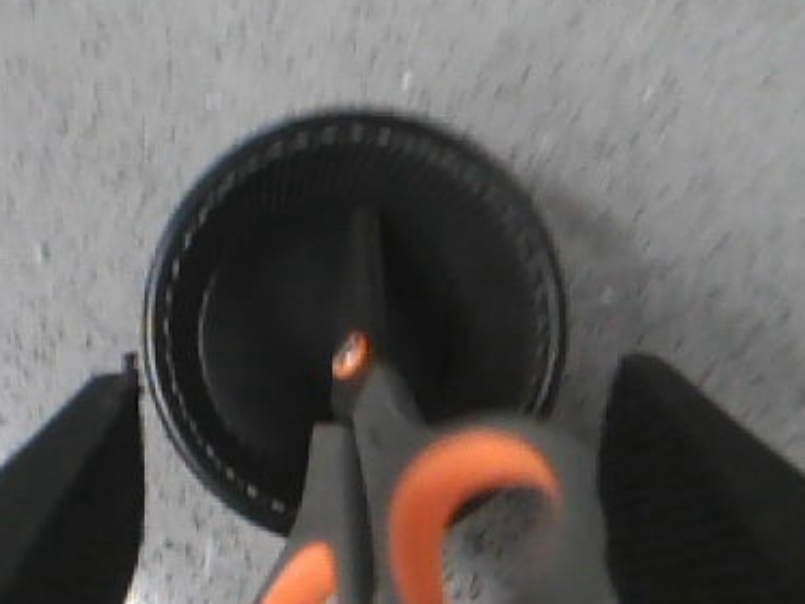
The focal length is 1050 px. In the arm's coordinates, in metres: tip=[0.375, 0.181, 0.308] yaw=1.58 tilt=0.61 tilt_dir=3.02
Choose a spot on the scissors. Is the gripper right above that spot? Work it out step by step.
Scissors: at (428, 546)
Going straight down, the gripper lands at: (360, 438)
Offset right in the image ≈ 0.007 m
Offset up in the image ≈ -0.014 m
Image right, in the arm's axes = (cos(yaw), sin(yaw)) = (cos(1.58), sin(1.58)) = (-0.009, 1.000)
Image up, in the arm's axes = (-sin(yaw), cos(yaw)) = (-1.000, -0.009)
Move = offset right · image right + offset up · image up = 0.007 · (-0.009, 1.000) + (-0.014) · (-1.000, -0.009) = (0.014, 0.007) m
Target = tip + move = (0.375, 0.181) + (0.014, 0.007) = (0.389, 0.188) m
Distance to move = √(0.014² + 0.007²) = 0.016 m
Lined up (within 0.02 m)? 0.016 < 0.02, so yes
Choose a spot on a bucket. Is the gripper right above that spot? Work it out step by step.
Bucket: at (225, 309)
Going straight down, the gripper lands at: (360, 438)
Offset right in the image ≈ -0.025 m
Offset up in the image ≈ 0.027 m
Image right, in the arm's axes = (cos(yaw), sin(yaw)) = (cos(1.58), sin(1.58)) = (-0.009, 1.000)
Image up, in the arm's axes = (-sin(yaw), cos(yaw)) = (-1.000, -0.009)
Move = offset right · image right + offset up · image up = -0.025 · (-0.009, 1.000) + 0.027 · (-1.000, -0.009) = (-0.027, -0.025) m
Target = tip + move = (0.375, 0.181) + (-0.027, -0.025) = (0.348, 0.156) m
Distance to move = √((-0.027)² + (-0.025)²) = 0.037 m
Lined up (within 0.02 m)? 0.037 ≥ 0.02, so no
